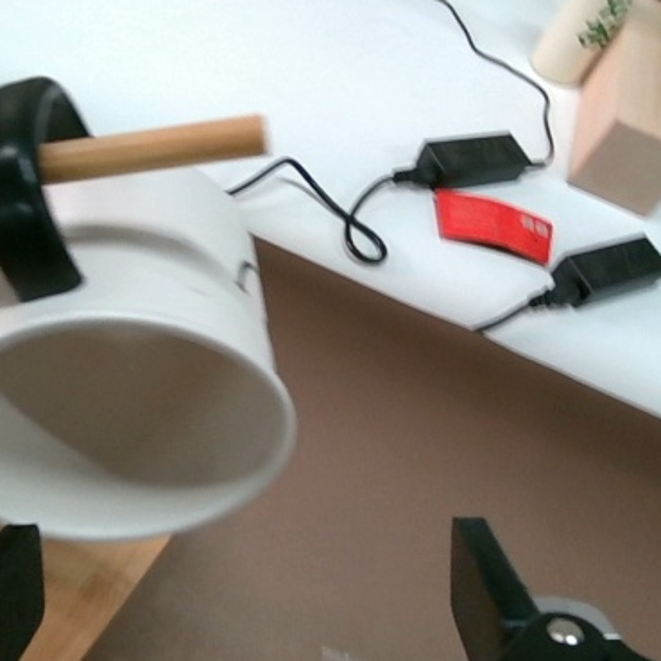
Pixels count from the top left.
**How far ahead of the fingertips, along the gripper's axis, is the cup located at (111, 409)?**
56 millimeters.

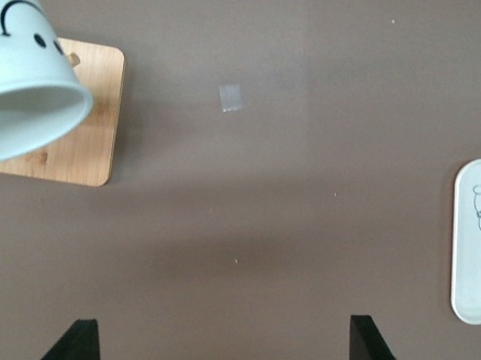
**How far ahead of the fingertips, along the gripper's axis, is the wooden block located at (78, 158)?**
329 millimeters.

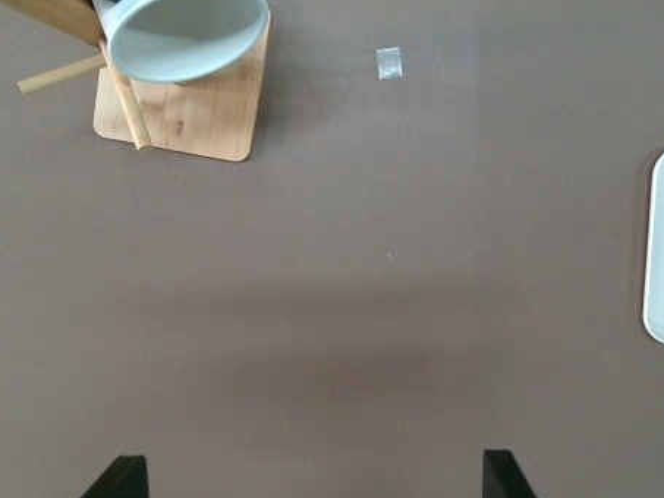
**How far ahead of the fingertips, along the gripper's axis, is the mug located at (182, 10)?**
215 millimeters.

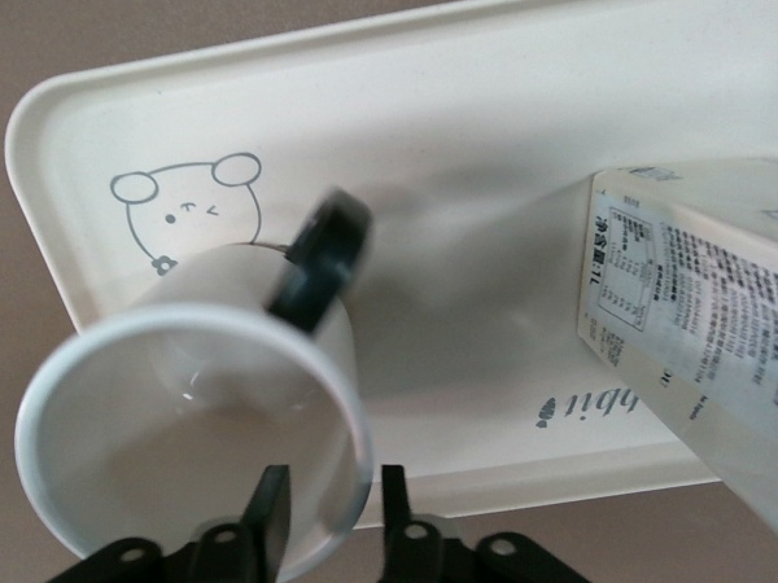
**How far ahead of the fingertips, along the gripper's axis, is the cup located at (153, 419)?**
27 millimeters.

